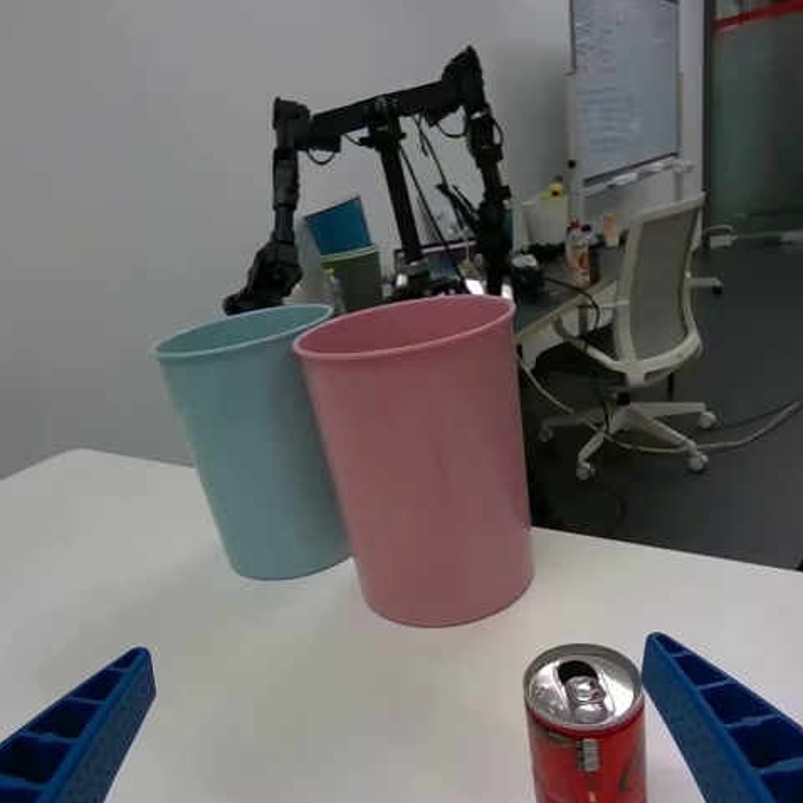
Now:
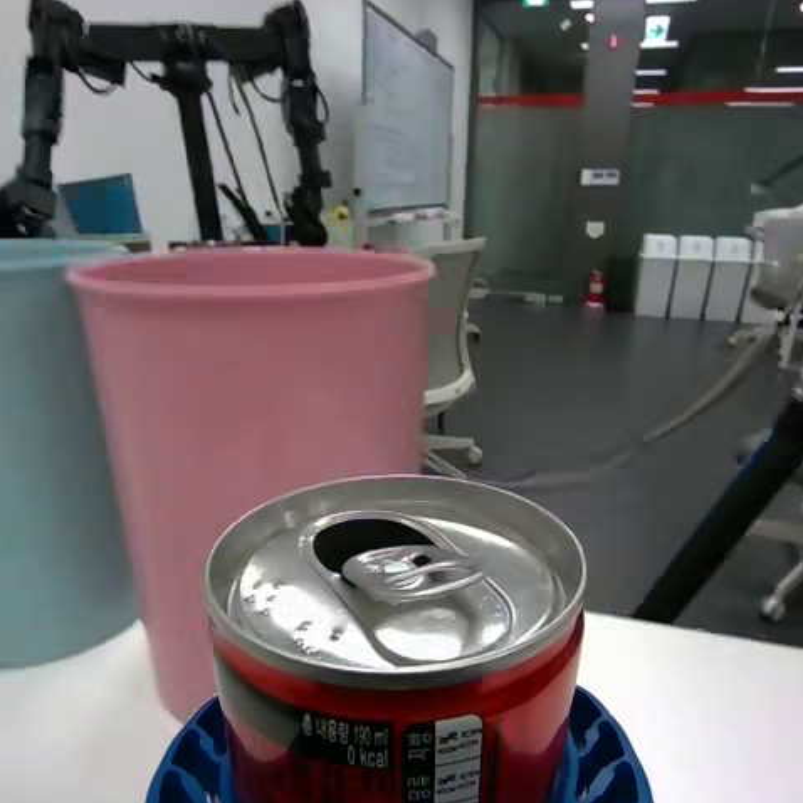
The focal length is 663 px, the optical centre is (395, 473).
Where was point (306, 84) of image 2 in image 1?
[483, 115]
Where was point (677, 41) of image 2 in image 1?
out of view
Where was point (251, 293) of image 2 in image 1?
[384, 354]
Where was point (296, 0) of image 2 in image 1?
[469, 47]
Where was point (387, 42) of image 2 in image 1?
[597, 2]
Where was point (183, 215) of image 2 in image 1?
hidden
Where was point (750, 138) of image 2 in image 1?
out of view
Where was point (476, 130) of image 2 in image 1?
[714, 59]
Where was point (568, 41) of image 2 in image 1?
out of view
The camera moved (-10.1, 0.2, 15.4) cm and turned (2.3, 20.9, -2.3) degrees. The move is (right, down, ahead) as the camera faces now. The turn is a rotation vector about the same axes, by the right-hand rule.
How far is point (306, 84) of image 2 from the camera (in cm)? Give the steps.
Match in image 1: (483, 115)
Lens distortion: small
With the camera's turn undone = (483, 115) rotated by (-2.3, -20.9, 2.3) degrees = (252, 143)
Shift in y = 143 - 84 = 59 px
Pixels from centre = 143 - 473 = -330 px
Depth = (focal length * move down - pixels from centre * move ahead) / shift = (663 * 0.2 - (-330) * 15.4) / 59 = (132.6 - (-5082)) / 59 = 5214.6 / 59 = 88.4 cm
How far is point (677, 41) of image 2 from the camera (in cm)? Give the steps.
Match in image 1: out of view, so can't triangulate
Depth ~ 556.5 cm
